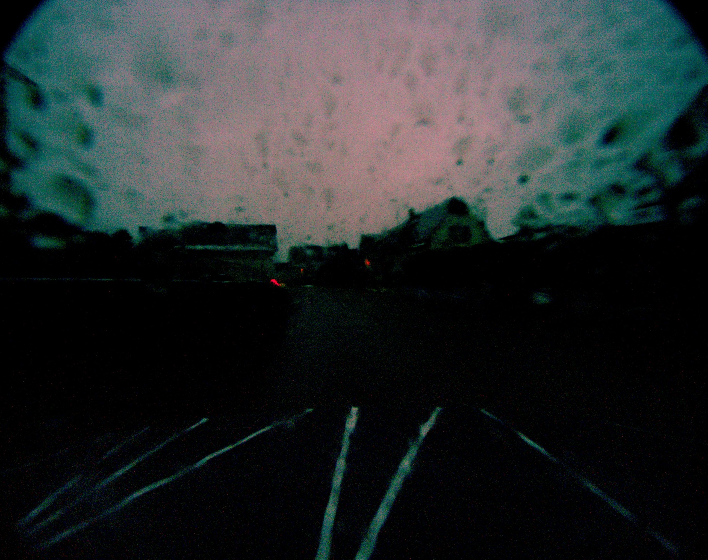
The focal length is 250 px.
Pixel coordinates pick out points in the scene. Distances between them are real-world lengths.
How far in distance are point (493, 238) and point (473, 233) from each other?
1.83 metres

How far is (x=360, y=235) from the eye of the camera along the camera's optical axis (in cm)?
6379

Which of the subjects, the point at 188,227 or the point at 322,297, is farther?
the point at 188,227

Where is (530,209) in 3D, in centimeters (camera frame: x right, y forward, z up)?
(1772, 2523, 738)

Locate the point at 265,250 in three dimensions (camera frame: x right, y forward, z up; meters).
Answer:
(-11.49, 31.62, 4.10)

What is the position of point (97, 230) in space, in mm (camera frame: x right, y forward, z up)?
(-20674, 19962, 4159)

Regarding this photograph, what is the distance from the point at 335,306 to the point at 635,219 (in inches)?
509

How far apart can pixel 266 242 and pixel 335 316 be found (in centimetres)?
2474

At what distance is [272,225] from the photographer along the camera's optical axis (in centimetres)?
3690

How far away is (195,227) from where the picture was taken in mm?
34030

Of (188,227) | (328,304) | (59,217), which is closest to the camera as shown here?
(59,217)

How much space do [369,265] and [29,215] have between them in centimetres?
3434

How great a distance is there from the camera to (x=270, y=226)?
36.6 metres

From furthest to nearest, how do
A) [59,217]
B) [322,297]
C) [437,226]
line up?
[322,297] → [437,226] → [59,217]

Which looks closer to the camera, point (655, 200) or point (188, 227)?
point (655, 200)

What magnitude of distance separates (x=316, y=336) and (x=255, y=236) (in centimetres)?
2949

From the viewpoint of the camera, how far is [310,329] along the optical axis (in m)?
8.88

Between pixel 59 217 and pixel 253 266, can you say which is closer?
pixel 59 217

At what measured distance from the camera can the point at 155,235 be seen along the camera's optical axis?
42306 mm

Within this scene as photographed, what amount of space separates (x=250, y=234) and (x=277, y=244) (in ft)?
13.5

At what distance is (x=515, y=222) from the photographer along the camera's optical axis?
85.6 feet

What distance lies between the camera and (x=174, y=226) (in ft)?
106

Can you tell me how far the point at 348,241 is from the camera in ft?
160
